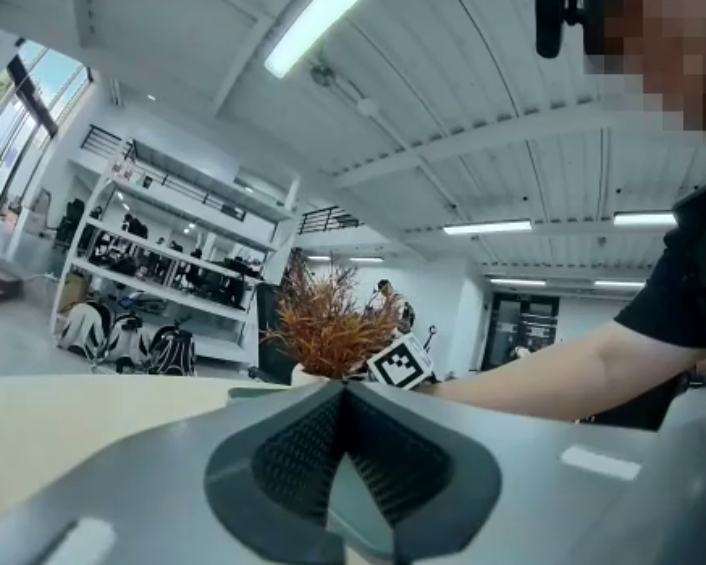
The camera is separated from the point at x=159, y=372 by 1.56m.
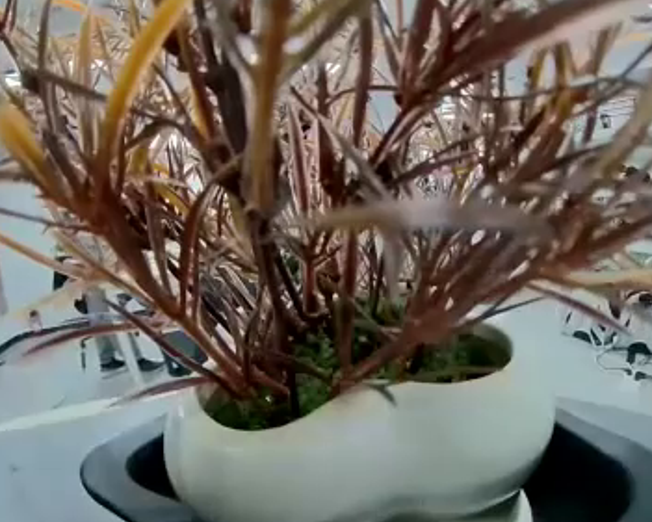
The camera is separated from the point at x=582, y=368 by 1.14m.
